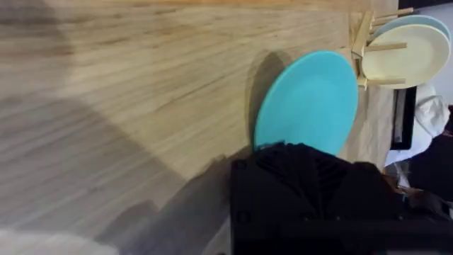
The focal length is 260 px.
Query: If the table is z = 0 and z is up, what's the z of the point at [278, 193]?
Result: 5cm
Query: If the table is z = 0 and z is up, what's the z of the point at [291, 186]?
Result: 5cm
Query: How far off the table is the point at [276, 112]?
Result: 2cm
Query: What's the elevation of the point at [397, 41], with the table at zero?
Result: 6cm
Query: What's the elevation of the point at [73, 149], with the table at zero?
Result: 0cm
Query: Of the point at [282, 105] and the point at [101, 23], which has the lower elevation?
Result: The point at [101, 23]
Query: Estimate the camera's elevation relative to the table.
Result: 10cm
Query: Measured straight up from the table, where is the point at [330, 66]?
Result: 5cm
